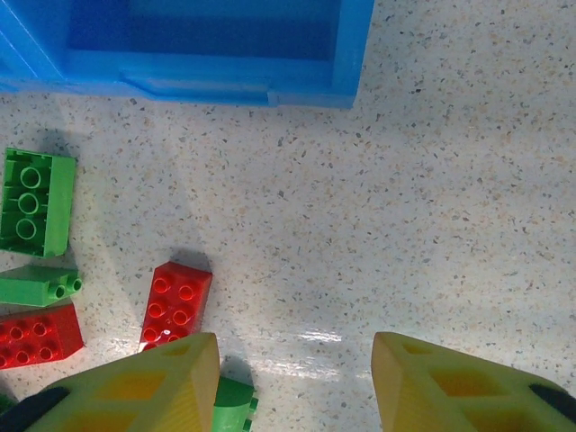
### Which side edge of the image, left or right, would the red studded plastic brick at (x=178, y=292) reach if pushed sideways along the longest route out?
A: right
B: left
A

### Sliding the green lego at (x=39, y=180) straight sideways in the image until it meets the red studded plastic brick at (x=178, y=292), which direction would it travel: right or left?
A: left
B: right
B

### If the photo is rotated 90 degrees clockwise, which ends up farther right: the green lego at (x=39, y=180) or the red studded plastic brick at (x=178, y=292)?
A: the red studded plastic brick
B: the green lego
B

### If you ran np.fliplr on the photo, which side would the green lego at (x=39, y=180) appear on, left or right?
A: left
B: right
B

